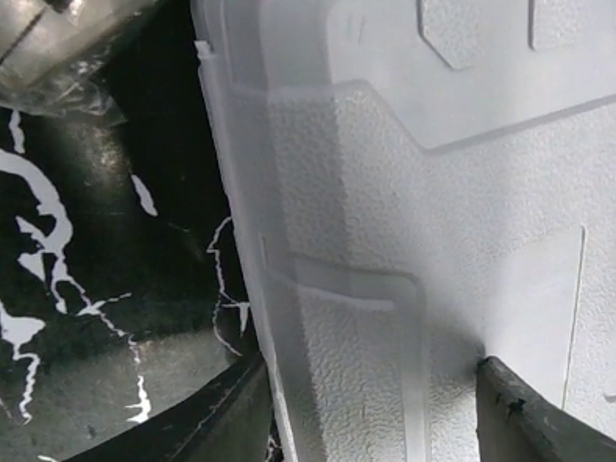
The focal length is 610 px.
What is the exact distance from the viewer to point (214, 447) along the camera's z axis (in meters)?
0.10

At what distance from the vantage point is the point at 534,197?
130mm

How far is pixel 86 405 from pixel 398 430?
76 mm

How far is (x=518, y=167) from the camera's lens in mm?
124

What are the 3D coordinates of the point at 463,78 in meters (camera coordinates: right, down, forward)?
(0.028, -0.027, 0.110)

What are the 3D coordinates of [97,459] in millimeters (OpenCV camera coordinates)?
(-29, 31, 83)

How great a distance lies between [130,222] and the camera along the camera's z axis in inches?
5.57

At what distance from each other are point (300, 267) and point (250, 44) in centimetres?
3.9

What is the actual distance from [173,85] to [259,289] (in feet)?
0.16

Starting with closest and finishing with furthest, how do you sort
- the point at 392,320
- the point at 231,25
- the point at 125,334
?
the point at 231,25 < the point at 392,320 < the point at 125,334

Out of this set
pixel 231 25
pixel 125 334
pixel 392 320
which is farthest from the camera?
pixel 125 334

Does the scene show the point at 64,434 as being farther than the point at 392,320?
Yes

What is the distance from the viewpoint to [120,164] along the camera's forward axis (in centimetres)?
13.7

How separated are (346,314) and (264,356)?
3.0 cm

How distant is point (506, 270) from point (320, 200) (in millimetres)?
52

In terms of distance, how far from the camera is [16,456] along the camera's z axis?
0.483 ft

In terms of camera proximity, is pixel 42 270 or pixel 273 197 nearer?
pixel 273 197

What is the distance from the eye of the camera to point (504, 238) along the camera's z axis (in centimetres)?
12.9

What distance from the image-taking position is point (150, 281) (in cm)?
14.8

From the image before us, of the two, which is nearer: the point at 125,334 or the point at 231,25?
the point at 231,25

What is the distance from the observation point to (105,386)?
0.498ft

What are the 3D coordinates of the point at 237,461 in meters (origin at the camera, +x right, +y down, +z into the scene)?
(-0.013, 0.043, 0.112)

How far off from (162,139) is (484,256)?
7.4cm
